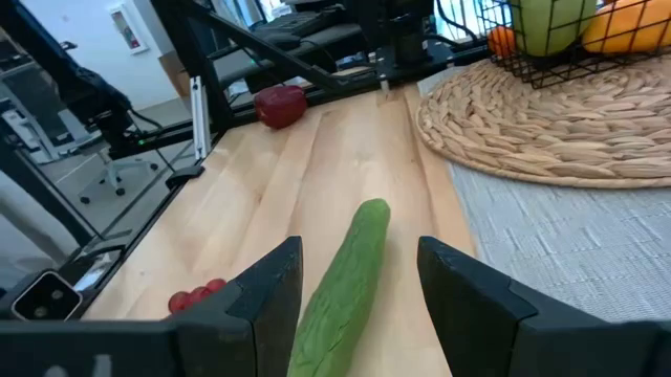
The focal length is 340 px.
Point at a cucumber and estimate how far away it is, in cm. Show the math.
Location: (333, 319)
Endpoints: (320, 282), (373, 302)
Span in the image = √((373 - 320)² + (302 - 282)²) = 57 px
Real span ≈ 3.6 cm
Depth = focal length × real span / span in the image = 340 × 3.6 / 57 = 21.5 cm
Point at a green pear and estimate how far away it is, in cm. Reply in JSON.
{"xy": [537, 25], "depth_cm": 34.6}
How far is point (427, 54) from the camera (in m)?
0.56
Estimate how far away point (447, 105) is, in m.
0.42
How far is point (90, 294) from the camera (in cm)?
33.2
